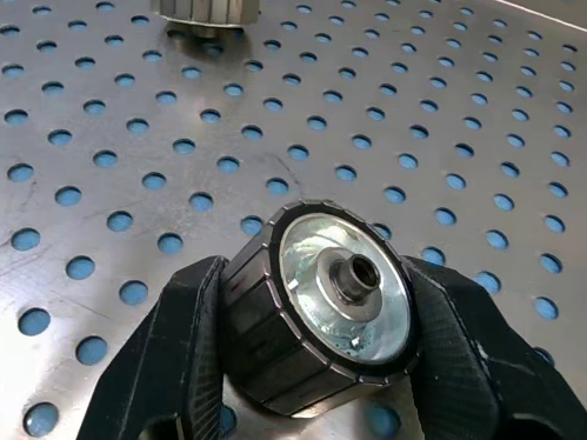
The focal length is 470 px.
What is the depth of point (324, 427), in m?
0.10
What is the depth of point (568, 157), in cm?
17.0
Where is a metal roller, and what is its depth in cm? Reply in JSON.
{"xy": [317, 321], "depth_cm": 8.0}
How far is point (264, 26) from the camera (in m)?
0.19
